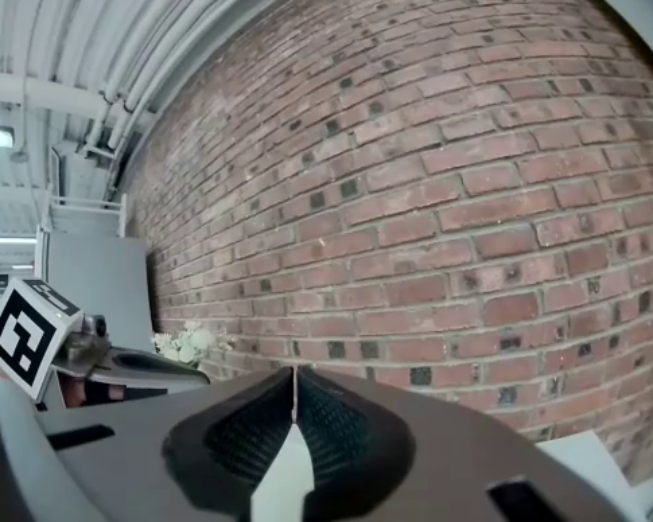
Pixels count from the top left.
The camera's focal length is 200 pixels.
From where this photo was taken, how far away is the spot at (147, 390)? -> approx. 108 millimeters
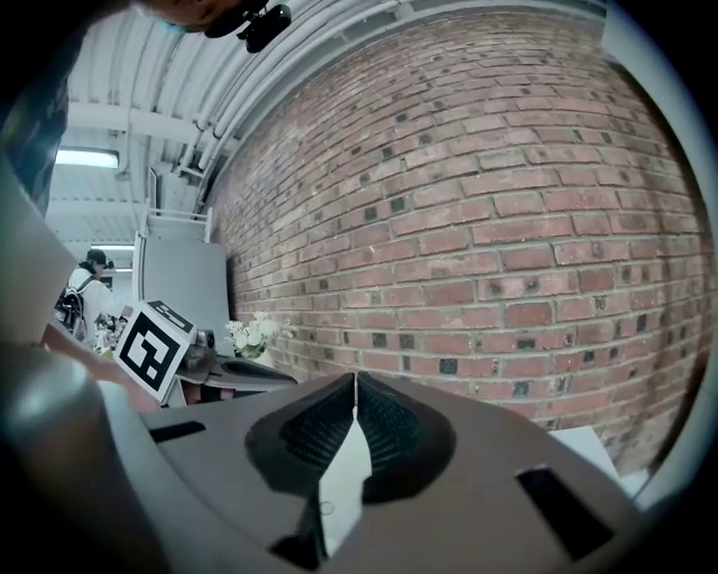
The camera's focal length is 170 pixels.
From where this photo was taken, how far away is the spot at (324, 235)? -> approx. 534 millimeters
